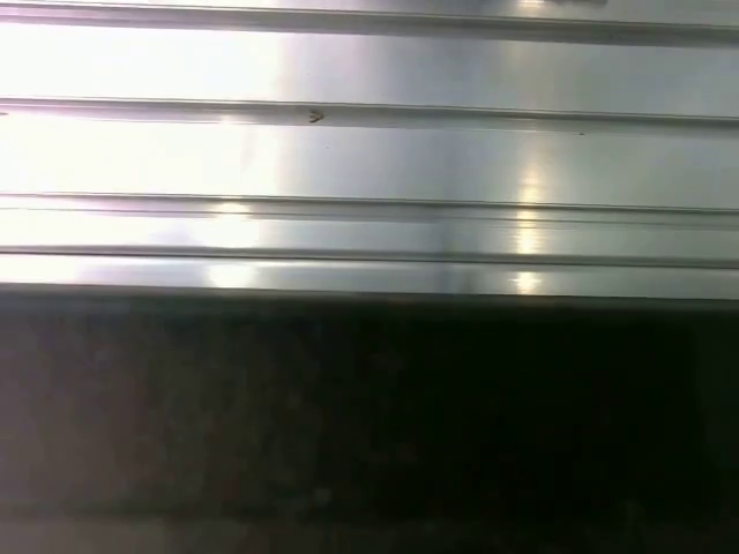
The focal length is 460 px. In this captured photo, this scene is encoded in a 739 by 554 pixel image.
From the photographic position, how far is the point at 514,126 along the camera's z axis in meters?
0.195

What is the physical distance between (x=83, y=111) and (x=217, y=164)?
6.0 centimetres

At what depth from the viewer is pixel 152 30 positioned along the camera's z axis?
0.627ft

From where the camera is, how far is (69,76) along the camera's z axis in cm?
19.0

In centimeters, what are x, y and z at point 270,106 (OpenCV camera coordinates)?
(-4.1, -7.4, 19.3)

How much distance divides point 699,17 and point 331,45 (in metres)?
0.158

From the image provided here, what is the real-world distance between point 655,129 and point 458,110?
0.086 metres

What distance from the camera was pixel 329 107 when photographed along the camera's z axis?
7.65 inches

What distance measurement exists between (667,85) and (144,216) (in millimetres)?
232

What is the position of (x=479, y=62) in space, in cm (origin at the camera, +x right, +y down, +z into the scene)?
(4.8, -9.3, 19.4)

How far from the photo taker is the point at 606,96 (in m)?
0.194

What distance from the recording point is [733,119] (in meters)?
0.194

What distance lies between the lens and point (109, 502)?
0.329 metres

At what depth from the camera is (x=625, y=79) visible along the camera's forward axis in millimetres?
194

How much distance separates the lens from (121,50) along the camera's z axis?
19.0 centimetres

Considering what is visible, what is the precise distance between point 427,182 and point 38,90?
168 millimetres

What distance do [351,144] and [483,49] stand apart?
0.069 m

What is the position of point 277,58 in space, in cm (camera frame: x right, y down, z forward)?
(-3.8, -9.4, 19.2)
